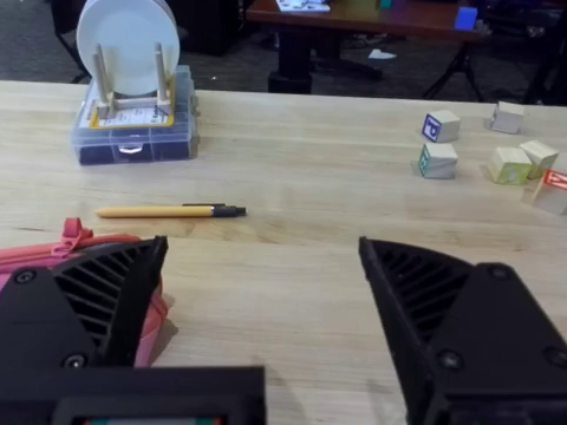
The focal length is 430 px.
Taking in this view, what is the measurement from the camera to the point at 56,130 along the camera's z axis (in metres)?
0.532

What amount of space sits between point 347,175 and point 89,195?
281mm

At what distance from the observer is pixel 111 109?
490 mm

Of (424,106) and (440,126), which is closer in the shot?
(440,126)

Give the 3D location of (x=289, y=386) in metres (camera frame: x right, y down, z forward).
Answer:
(0.004, 0.120, 0.301)

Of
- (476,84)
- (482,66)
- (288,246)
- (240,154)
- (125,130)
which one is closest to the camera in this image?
(288,246)

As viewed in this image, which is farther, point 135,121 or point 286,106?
point 286,106

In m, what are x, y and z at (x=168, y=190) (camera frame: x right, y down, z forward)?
(-0.123, -0.023, 0.453)

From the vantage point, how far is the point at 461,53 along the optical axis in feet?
7.621

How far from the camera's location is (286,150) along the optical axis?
525 mm

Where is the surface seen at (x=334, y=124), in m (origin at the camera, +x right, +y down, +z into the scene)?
(0.068, -0.117, 0.578)

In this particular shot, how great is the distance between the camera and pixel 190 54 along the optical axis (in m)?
2.876

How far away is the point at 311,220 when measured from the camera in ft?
1.416

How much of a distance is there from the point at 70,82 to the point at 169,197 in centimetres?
219.2

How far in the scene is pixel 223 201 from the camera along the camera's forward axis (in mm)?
444

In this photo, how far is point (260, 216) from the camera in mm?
430

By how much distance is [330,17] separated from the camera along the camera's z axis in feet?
4.091

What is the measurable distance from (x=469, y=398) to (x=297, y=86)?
1439 millimetres

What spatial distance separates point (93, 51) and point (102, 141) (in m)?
0.112

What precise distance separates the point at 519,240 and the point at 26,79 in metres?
2.559

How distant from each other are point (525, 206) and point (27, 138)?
22.68 inches

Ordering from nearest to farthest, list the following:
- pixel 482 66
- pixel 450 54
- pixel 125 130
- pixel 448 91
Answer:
pixel 125 130
pixel 448 91
pixel 482 66
pixel 450 54
